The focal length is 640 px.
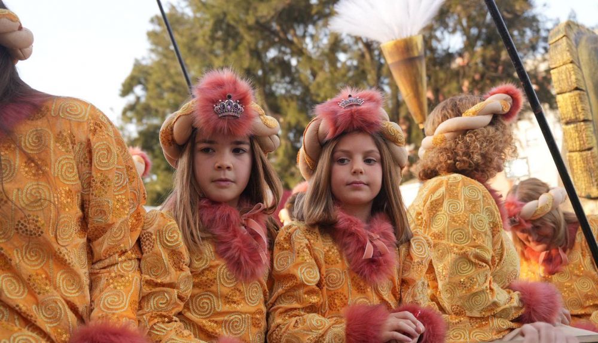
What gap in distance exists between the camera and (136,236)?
7.25ft

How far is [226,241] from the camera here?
99.7 inches

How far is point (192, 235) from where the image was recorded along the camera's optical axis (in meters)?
2.52

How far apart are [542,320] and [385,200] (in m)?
0.98

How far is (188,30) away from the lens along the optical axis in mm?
14555

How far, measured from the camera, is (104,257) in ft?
6.82

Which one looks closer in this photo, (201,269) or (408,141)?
(201,269)

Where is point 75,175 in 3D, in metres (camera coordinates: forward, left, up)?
(2.05, 0.71, -0.01)

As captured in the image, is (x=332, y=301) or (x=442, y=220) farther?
(x=442, y=220)

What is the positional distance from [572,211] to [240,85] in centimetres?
288

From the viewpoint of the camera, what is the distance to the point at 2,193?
1912 millimetres

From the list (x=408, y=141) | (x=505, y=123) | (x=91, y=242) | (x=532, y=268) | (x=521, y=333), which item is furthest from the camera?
(x=408, y=141)

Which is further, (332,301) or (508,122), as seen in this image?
(508,122)

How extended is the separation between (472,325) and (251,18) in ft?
37.0

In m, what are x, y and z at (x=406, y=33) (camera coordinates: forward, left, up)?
(4.23, -0.71, 0.91)

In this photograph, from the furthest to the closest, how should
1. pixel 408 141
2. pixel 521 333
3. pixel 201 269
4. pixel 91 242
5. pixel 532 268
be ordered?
pixel 408 141 → pixel 532 268 → pixel 521 333 → pixel 201 269 → pixel 91 242

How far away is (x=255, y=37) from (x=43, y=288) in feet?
40.0

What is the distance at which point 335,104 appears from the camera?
2891 mm

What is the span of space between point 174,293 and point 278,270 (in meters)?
0.46

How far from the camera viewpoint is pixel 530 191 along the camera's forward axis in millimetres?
4102

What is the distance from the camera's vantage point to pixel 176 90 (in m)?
15.2

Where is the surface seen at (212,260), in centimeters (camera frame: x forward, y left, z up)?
(250, 34, -35)

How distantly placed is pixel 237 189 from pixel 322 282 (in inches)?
20.4
